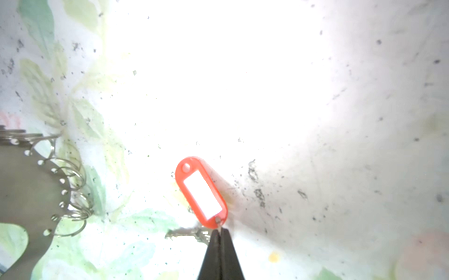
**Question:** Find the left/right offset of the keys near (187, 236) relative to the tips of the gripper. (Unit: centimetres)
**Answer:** Best guess: 2.4 cm left.

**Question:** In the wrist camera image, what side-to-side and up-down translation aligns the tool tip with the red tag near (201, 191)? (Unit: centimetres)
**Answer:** It needs 1.1 cm left and 1.3 cm up.

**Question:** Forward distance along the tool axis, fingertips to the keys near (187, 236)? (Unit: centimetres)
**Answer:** Approx. 2.0 cm.

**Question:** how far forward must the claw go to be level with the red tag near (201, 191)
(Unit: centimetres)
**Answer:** 2.3 cm from the fingertips.

